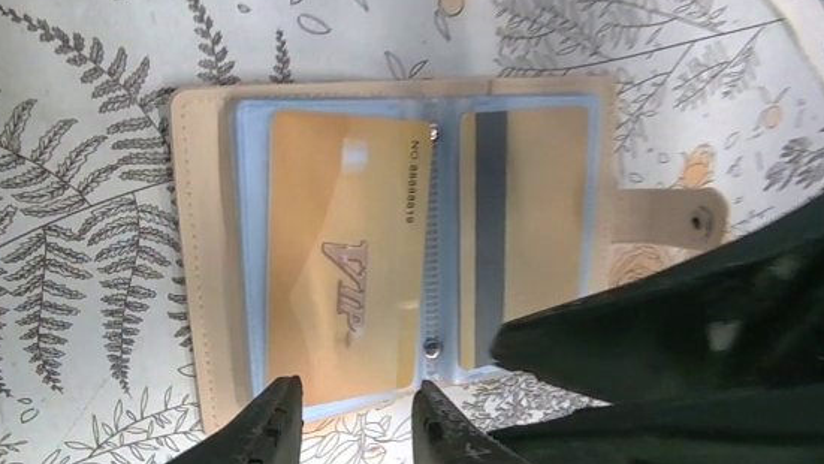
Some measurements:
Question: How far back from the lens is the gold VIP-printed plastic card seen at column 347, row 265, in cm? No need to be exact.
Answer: roughly 19 cm

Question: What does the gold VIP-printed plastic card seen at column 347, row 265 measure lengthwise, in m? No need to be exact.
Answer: roughly 0.09 m

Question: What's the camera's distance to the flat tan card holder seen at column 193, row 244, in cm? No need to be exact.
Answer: roughly 18 cm

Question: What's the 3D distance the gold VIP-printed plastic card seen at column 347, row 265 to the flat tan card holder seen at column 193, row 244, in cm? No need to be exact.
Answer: roughly 5 cm

